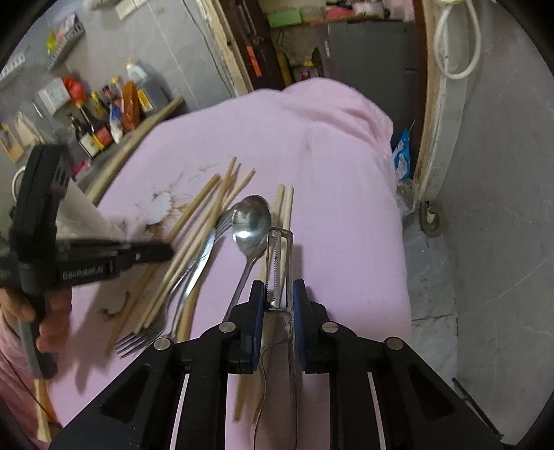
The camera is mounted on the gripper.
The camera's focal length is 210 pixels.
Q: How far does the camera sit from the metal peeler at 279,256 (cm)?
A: 14.0
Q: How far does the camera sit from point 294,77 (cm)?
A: 142.1
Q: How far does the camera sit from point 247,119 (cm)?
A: 29.3
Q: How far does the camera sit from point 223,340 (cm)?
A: 7.0
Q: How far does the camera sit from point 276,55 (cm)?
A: 112.7
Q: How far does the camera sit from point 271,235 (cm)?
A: 14.7
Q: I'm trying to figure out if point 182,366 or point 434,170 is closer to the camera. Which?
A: point 182,366
